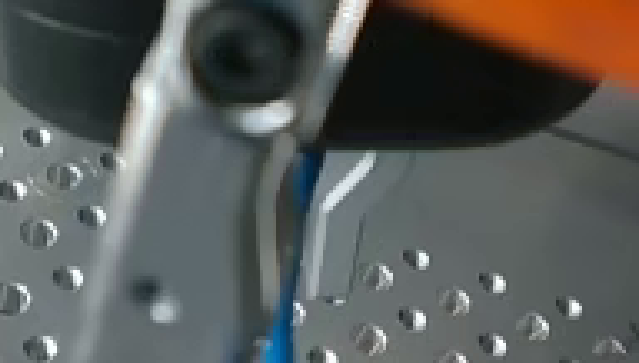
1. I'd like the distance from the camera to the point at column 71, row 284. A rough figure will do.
The depth is 22cm.
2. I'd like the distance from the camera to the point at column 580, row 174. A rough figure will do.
The depth is 31cm.
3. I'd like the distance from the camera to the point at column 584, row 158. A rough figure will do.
The depth is 31cm.
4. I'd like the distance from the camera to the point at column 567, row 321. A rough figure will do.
The depth is 26cm.
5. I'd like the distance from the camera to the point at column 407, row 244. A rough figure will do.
The depth is 26cm.
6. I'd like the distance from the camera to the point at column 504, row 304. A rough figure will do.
The depth is 26cm.
